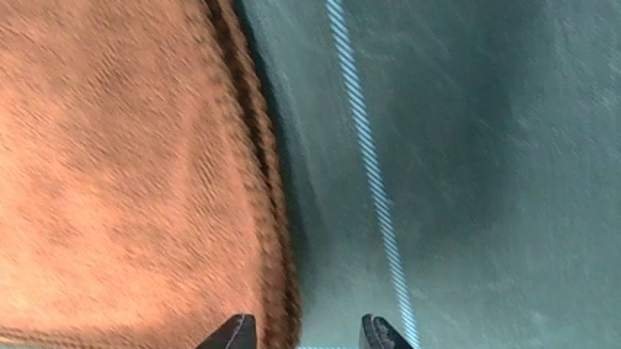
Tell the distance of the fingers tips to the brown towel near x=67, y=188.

8.2 cm

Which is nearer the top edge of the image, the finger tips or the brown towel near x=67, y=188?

the brown towel near x=67, y=188

